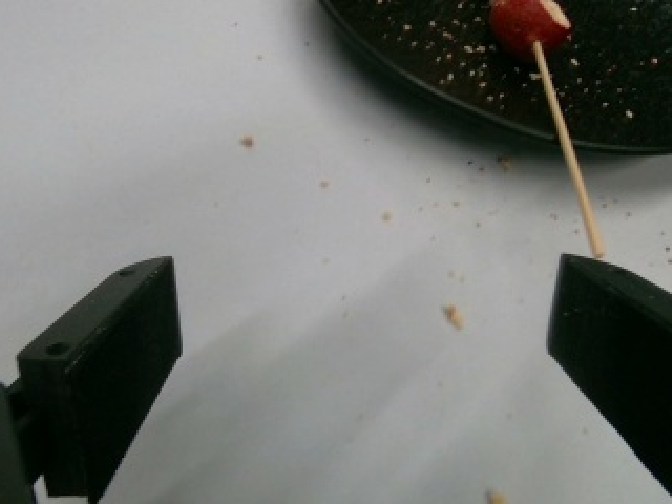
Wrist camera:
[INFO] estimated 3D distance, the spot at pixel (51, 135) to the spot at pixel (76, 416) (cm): 13
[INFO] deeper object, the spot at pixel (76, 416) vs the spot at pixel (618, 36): spot at pixel (618, 36)
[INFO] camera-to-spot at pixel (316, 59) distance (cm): 19
